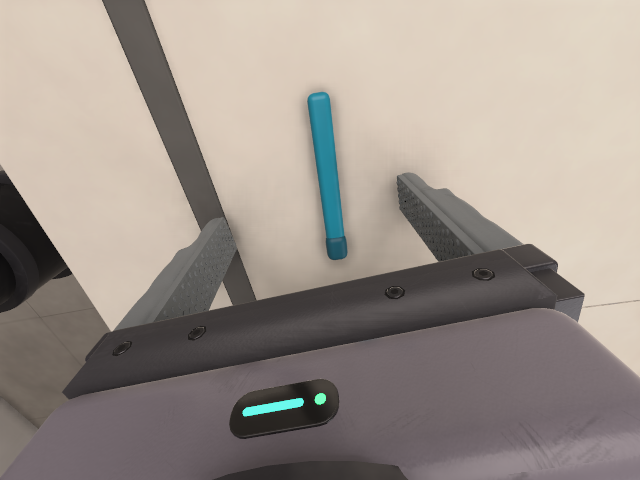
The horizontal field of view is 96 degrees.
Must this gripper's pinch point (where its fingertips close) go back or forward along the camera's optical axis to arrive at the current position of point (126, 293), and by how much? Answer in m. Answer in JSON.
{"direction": "forward", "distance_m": 0.038}

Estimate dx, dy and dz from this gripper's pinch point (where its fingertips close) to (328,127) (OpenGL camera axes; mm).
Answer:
(10, 47, 22)

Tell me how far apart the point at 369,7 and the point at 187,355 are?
173mm

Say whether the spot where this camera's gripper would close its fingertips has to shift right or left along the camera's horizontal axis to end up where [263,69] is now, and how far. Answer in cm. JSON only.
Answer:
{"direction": "left", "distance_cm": 2.6}

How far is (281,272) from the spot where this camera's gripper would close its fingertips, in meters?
0.059

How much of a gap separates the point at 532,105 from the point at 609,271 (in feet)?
0.524

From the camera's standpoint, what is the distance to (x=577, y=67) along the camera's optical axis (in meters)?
0.160

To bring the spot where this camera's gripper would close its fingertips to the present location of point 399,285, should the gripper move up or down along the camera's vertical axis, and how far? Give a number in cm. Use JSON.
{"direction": "down", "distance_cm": 2.8}

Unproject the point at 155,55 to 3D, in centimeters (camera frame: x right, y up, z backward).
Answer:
(-8.6, 9.6, -14.9)

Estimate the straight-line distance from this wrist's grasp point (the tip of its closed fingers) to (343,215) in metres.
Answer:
0.025

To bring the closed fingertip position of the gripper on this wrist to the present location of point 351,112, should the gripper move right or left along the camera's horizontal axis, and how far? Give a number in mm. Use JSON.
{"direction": "right", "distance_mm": 23}

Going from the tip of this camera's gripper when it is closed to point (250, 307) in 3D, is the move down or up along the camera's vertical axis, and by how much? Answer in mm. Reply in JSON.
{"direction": "down", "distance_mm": 35}

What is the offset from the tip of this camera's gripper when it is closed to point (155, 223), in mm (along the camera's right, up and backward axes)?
(-108, -6, -11)

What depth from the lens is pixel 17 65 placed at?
15.1 centimetres

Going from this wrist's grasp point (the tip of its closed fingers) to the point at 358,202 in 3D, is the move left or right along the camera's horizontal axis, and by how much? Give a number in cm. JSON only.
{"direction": "right", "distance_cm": 3.1}

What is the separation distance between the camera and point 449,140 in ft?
0.579

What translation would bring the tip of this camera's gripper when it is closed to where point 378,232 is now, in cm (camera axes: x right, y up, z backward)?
(4.7, -1.2, -2.0)

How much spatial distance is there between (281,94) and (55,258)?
1.314ft

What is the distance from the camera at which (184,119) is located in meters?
0.164

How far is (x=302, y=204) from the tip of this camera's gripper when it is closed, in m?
0.013
